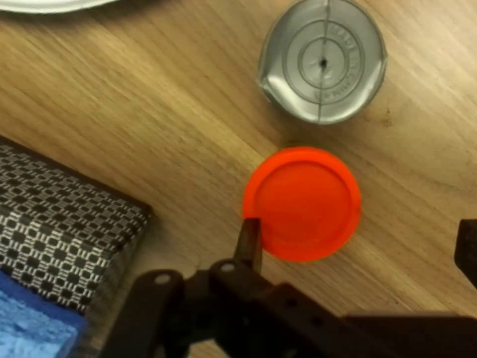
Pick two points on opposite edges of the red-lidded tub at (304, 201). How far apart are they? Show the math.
True size ≈ 5.2 cm
Edges: (271, 155), (334, 252)
Size in pixels = √((334 − 271)² + (252 − 155)²) = 116 px
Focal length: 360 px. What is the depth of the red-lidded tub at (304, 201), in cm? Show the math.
Distance = focal length × true size / size in pixels = 360 × 5.2 / 116 = 16.1 cm
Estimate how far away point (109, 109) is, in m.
0.20
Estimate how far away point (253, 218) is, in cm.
15.1
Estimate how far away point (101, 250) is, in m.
0.15
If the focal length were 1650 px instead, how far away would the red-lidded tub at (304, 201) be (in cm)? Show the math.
Distance = focal length × true size / size in pixels = 1650 × 5.2 / 116 = 74.0 cm
